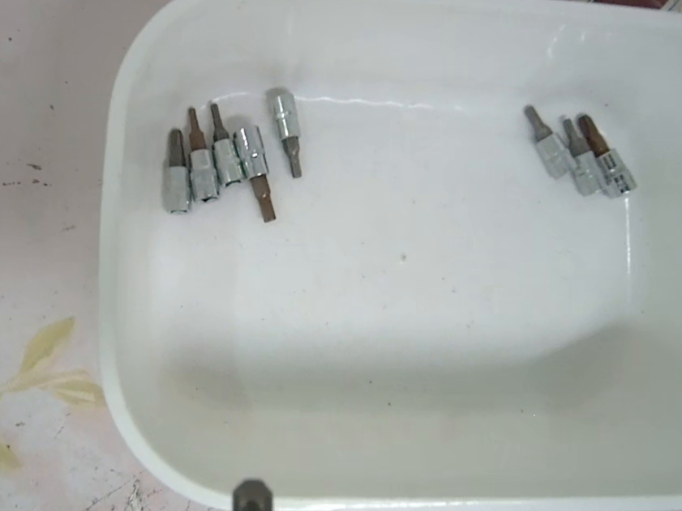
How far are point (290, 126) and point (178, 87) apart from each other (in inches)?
2.01

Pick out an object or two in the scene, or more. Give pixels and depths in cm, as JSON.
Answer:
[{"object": "storage box", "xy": [409, 384], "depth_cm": 25.2}]

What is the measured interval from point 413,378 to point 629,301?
10.8cm

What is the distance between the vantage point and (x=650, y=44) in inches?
8.90

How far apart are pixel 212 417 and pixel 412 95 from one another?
15.8 cm

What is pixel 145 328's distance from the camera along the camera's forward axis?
211 millimetres

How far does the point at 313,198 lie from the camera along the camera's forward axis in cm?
24.4

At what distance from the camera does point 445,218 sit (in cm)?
26.0

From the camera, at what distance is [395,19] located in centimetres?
20.3

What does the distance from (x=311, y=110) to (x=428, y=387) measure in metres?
0.127

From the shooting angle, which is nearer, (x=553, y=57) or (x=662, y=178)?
(x=553, y=57)

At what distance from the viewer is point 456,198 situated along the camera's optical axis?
262 mm

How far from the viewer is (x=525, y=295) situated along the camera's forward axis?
0.879 ft

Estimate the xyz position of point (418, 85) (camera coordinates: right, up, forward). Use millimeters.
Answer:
(31, 69, 250)

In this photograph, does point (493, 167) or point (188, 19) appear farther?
point (493, 167)

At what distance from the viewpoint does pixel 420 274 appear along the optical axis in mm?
255

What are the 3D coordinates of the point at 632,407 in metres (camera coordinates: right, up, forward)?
(0.124, -0.063, 0.262)

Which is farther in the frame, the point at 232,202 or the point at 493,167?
the point at 493,167
